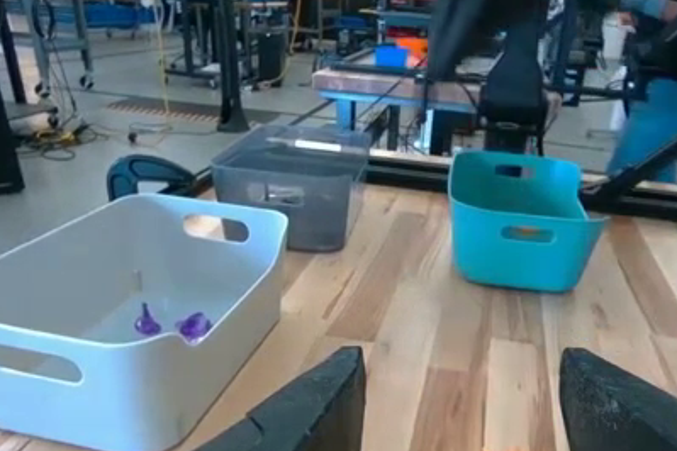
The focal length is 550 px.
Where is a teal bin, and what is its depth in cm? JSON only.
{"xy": [525, 231], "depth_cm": 50.1}
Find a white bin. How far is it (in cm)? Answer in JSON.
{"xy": [80, 384], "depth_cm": 27.9}
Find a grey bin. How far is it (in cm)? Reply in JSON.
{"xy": [268, 175], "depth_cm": 51.6}
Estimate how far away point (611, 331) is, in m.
0.47
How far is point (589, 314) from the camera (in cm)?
49.2
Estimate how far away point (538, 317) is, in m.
0.48
